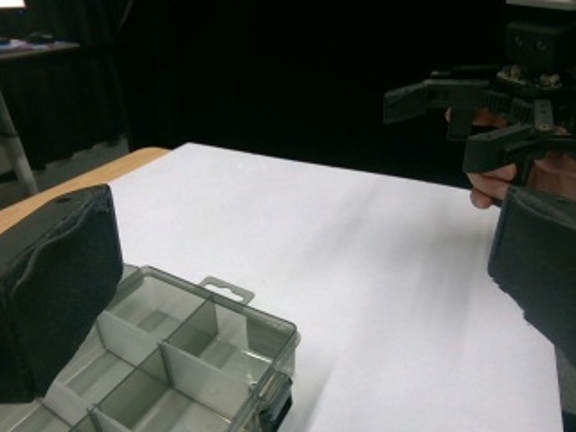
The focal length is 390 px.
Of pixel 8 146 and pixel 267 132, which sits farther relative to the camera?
pixel 8 146

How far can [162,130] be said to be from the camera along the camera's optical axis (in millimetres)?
1498

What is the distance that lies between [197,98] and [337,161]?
0.568 m

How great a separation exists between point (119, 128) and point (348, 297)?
2.720 m

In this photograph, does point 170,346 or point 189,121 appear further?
point 189,121

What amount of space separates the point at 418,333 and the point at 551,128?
160 millimetres

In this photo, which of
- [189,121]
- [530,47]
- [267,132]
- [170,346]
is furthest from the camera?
[189,121]

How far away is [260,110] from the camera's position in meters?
1.164

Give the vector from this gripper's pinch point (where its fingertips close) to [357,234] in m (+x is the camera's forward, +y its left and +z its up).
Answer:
(0.296, -0.069, -0.024)

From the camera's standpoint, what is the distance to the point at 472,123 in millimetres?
329

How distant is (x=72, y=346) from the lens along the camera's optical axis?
6.4cm

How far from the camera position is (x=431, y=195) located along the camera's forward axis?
48.3 centimetres

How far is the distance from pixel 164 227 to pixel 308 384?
244 millimetres

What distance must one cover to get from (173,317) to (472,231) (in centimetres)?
30.7

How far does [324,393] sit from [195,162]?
1.400ft

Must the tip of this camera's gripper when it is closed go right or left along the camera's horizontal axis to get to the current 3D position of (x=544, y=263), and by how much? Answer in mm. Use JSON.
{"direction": "right", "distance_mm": 49}

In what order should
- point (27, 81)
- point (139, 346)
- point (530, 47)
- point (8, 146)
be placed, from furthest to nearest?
point (27, 81)
point (8, 146)
point (530, 47)
point (139, 346)

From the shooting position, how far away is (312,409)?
23.3 centimetres

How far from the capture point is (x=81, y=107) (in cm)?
237.8

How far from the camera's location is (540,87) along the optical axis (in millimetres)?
278

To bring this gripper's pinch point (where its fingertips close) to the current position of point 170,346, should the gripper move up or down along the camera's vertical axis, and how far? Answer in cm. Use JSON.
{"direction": "down", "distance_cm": 7.9}

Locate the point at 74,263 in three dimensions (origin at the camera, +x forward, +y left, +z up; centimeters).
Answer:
(6.5, 3.6, -0.8)

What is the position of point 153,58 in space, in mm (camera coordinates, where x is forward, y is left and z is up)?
(1348, 469, 550)

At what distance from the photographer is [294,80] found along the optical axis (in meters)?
1.051

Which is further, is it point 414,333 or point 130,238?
point 130,238

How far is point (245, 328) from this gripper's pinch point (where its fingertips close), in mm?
174

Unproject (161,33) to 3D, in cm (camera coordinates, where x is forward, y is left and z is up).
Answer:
(128.8, 42.4, 61.0)
